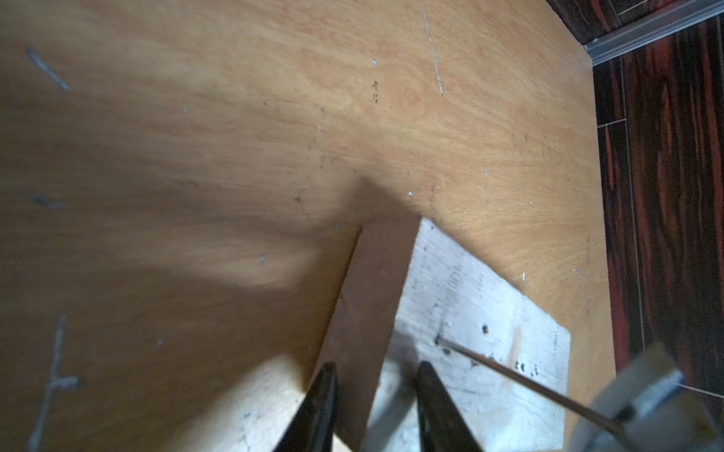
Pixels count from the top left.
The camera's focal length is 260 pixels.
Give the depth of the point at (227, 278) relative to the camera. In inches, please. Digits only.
3.8
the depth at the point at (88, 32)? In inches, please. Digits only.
3.1
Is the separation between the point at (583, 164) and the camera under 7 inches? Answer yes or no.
no
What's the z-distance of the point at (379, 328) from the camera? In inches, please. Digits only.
3.8
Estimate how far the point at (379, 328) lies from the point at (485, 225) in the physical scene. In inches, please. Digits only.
5.8
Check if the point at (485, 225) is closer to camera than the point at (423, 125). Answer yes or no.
no
